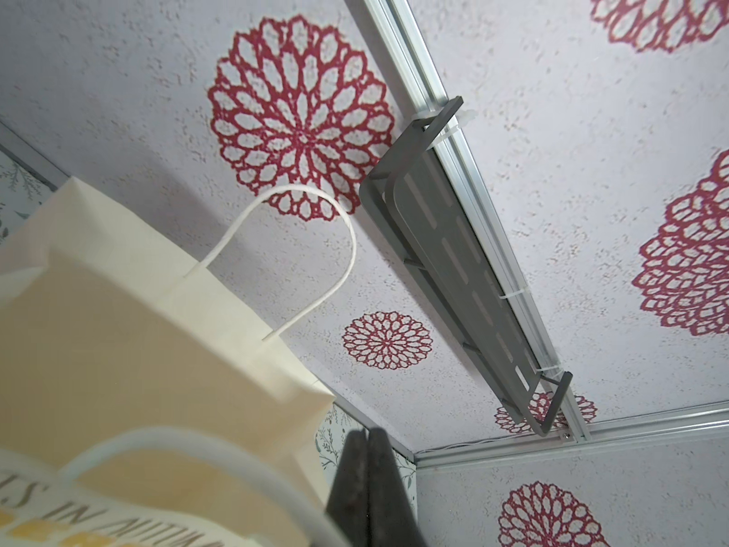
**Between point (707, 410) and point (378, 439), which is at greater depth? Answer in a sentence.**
Point (707, 410) is deeper.

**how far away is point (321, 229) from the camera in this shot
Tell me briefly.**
Looks like 0.433 m.

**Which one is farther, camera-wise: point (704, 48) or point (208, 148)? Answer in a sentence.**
Point (208, 148) is further.

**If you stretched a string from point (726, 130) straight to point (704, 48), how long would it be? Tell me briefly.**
Just about 0.088 m.

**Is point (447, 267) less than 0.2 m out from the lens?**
No.

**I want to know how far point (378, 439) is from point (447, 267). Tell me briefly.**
Just about 0.284 m.

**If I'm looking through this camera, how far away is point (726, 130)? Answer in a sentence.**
The depth is 0.299 m.

